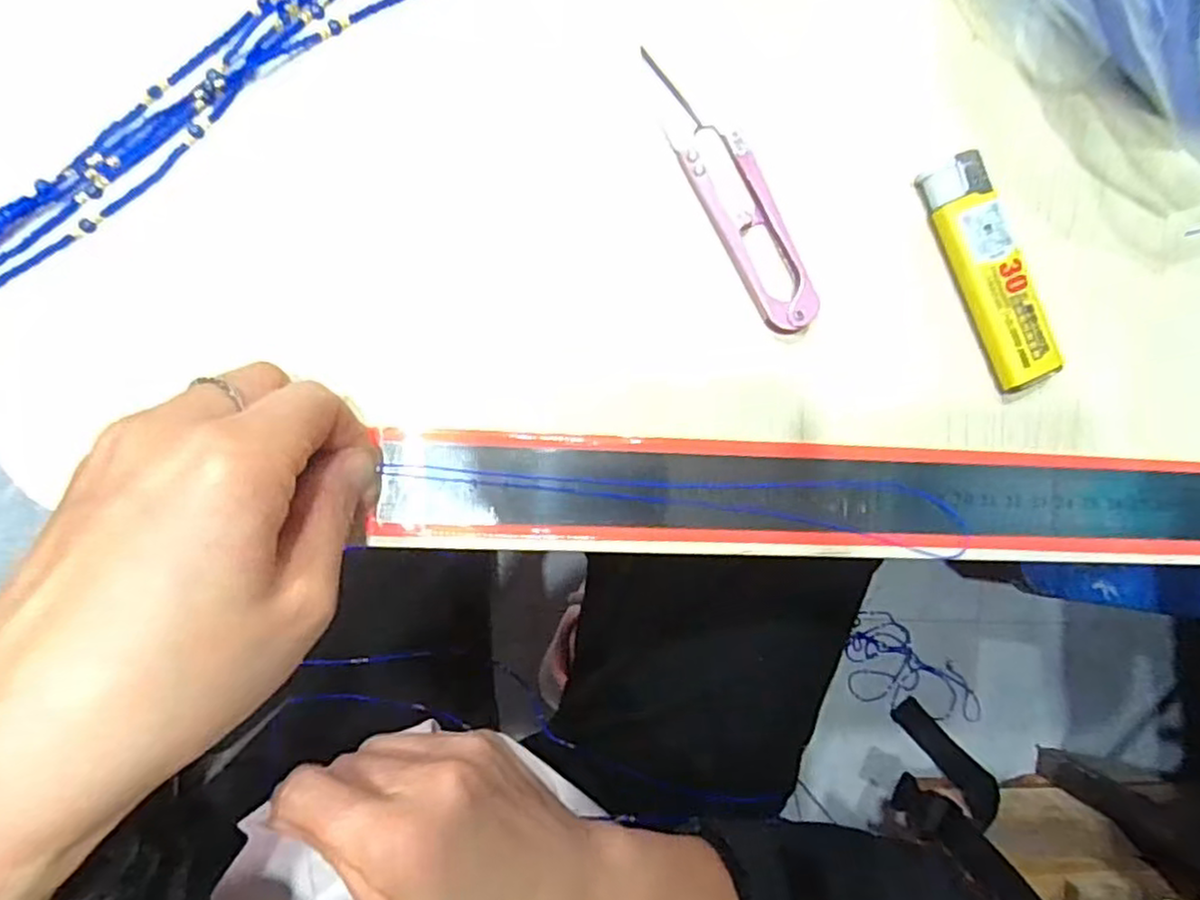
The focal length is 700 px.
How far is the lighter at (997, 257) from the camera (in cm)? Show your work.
Opposite edges: (943, 163), (1036, 384)
Physical size ≈ 8.3 cm
Size in the image = √((1036 - 943)² + (384 - 163)²) = 240 px
Distance from the camera = focal length · physical size / size in the image = 700 · 8.3 / 240 = 24.2 cm
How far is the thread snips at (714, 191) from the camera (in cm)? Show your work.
Opposite edges: (645, 47), (798, 333)
Physical size ≈ 10.8 cm
Size in the image = √((798 - 645)² + (333 - 47)²) = 324 px
Distance from the camera = focal length · physical size / size in the image = 700 · 10.8 / 324 = 23.3 cm
